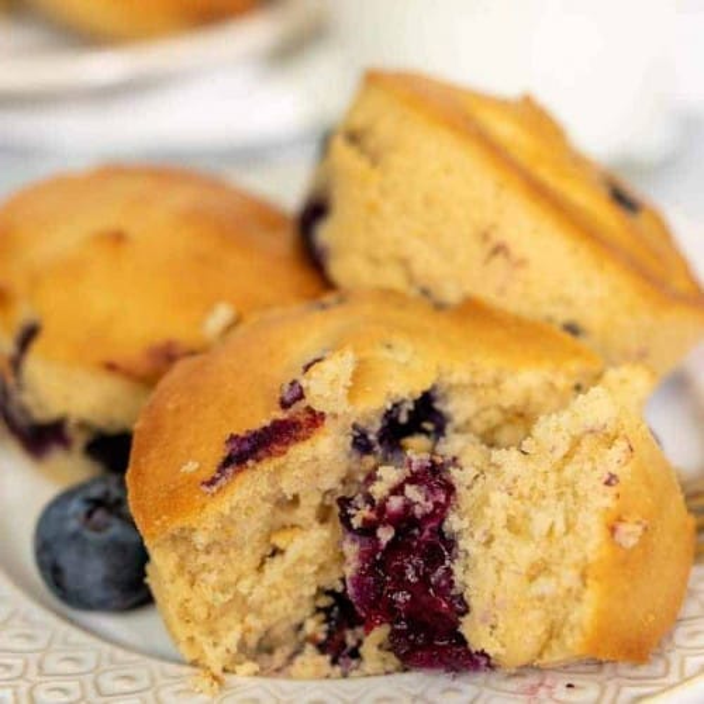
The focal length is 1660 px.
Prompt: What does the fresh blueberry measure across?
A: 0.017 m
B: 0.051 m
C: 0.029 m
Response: A

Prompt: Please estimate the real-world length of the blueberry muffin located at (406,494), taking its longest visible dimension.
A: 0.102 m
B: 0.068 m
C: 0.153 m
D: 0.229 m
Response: B

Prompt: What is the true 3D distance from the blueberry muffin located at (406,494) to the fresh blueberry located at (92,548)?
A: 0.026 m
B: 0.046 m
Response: B

